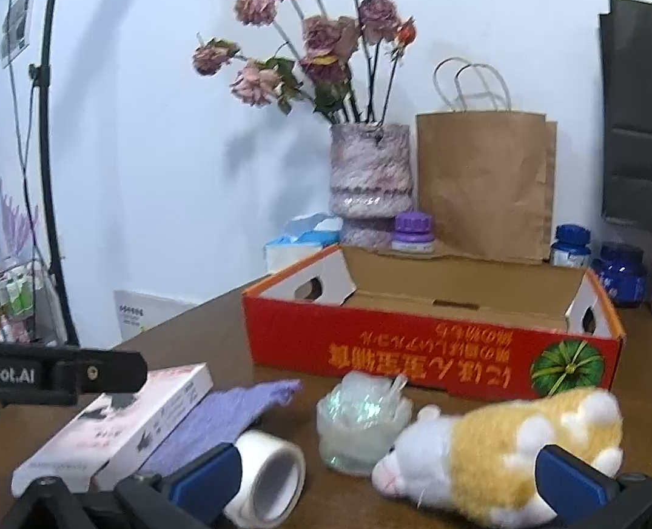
What distance is there between the surface at (632, 326) and the surface at (557, 225) (m)?
Answer: approx 0.217m
what is the distance from camera to the surface at (632, 326) minus the distance to the surface at (378, 328)
Give it in m.
Answer: Roughly 0.114m.
Can you tell if the surface at (25, 242) is closer to the camera than the surface at (557, 225)?
Answer: No
If I'm looking through this camera, how far away is the surface at (364, 301) (m)?
Answer: The surface at (364, 301) sits about 0.583m away.
